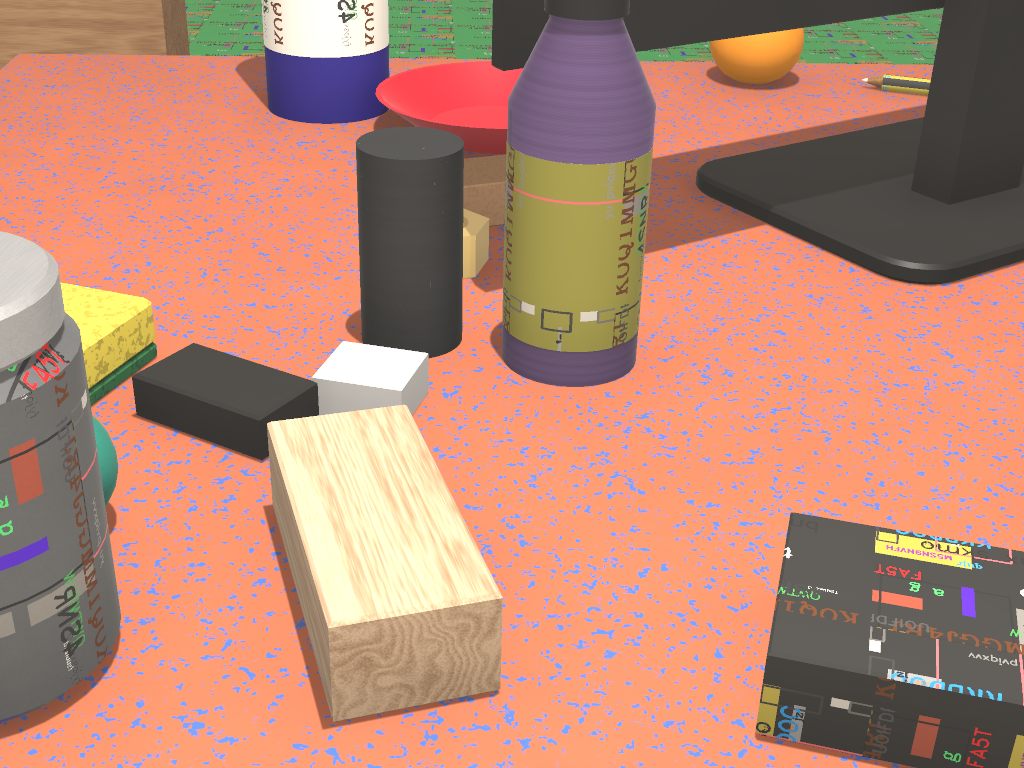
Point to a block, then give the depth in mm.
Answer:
(222, 397), 448 mm

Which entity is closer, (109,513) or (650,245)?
(109,513)

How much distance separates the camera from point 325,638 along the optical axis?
0.33 meters

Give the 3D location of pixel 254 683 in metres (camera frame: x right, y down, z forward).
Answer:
(-0.069, 0.080, 0.347)

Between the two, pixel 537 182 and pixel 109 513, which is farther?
pixel 537 182

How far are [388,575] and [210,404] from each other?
5.41 inches

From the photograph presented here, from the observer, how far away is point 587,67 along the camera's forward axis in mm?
449

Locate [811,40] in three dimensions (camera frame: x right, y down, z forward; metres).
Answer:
(0.897, -1.029, 3.902)

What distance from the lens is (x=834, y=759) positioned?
32.8 cm

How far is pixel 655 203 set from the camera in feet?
2.23

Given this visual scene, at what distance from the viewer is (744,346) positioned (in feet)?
1.75

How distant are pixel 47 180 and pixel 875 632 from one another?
52.0cm

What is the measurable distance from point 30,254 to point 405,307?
0.668 feet

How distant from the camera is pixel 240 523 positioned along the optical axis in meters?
0.41

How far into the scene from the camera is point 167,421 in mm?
462

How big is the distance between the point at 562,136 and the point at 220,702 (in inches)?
8.83

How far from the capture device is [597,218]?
467 millimetres

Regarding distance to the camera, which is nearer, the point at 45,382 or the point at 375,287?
the point at 45,382
